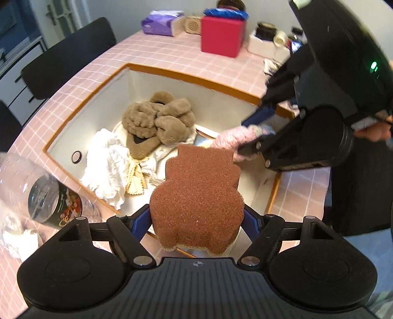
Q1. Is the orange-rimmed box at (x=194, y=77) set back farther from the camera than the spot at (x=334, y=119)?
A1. Yes

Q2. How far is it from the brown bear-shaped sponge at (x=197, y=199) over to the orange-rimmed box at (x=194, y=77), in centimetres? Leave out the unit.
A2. 19.6

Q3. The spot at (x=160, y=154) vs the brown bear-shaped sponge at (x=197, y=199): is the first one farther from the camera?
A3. Yes

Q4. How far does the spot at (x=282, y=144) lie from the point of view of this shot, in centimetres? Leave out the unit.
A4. 15.0

